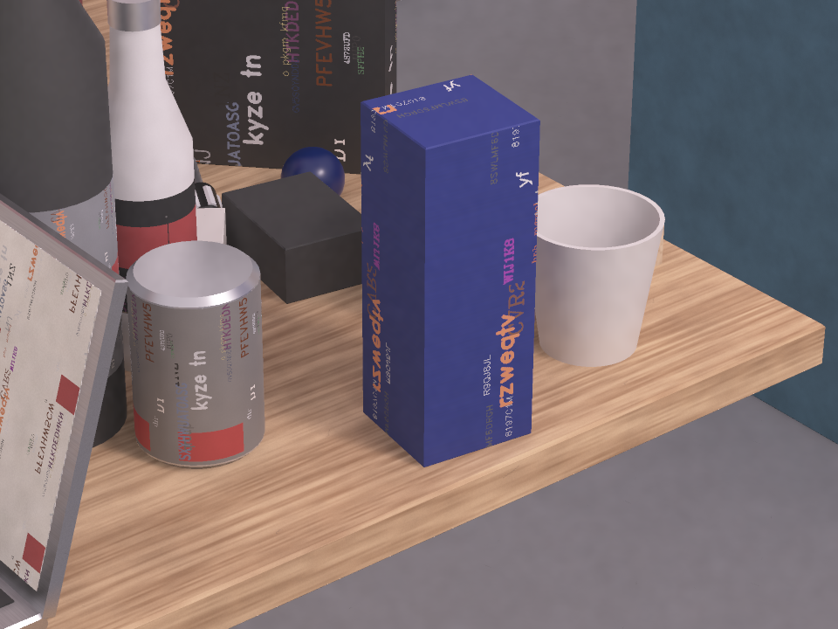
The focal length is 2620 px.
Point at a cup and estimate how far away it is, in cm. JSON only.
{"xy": [594, 281], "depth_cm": 153.5}
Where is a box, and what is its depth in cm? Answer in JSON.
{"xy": [449, 266], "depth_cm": 142.1}
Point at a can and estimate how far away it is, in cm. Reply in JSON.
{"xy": [196, 354], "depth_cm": 143.3}
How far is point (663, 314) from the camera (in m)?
1.63
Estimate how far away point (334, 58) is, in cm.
175.8
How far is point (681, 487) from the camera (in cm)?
299.4
